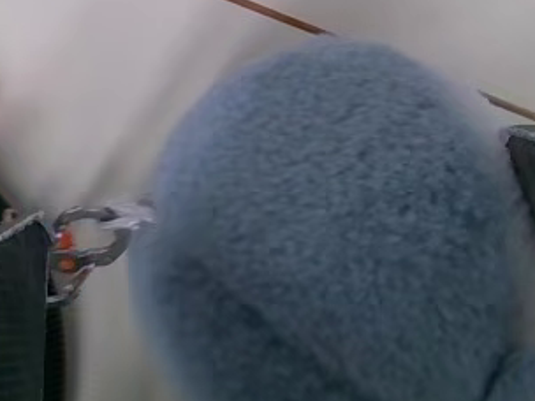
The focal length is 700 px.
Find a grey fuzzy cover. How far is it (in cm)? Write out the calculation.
Position in the image: (324, 268)
Edges: (152, 339), (510, 233)
Size in pixels = √((510 − 152)² + (339 − 233)²) = 373 px
Actual size ≈ 5.3 cm
Depth = focal length × actual size / size in pixels = 700 × 5.3 / 373 = 9.9 cm
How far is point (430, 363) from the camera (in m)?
0.089
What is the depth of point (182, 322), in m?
0.101
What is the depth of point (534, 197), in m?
0.093
